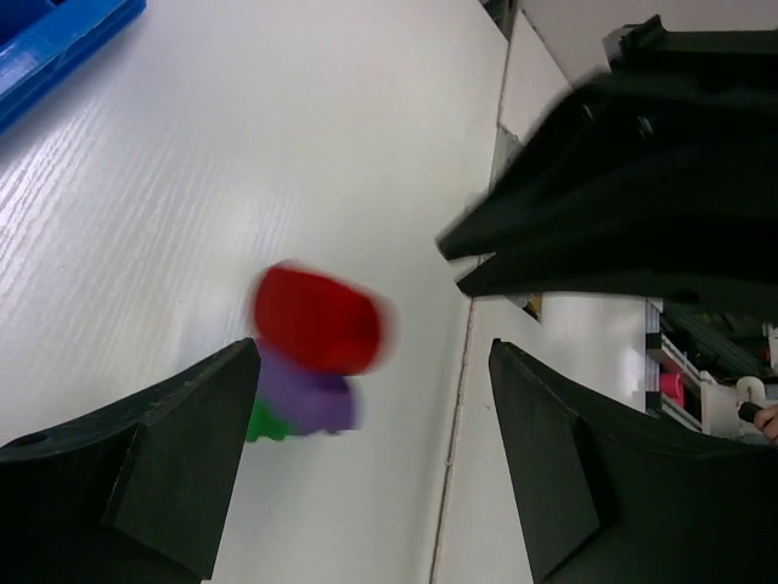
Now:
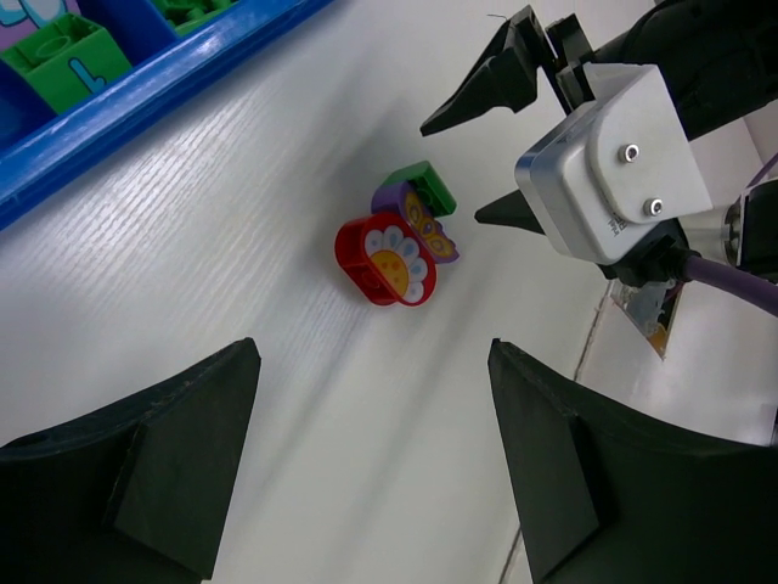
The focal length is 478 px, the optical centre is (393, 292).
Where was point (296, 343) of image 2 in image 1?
hidden
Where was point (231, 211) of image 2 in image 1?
[34, 303]
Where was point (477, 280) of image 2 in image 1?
hidden
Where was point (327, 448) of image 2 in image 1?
hidden
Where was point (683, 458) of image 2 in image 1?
on the gripper
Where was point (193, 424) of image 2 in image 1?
on the gripper
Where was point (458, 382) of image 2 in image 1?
hidden
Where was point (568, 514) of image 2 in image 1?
on the gripper
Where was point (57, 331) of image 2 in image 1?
out of view
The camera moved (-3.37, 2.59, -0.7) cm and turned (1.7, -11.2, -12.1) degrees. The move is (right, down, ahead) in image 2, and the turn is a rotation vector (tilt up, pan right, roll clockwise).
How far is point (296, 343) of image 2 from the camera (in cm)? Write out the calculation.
Same point in image 1: hidden, so can't triangulate
Depth: about 28.0 cm
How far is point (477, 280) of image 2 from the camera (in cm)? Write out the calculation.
Same point in image 1: hidden, so can't triangulate
Depth: about 36.8 cm
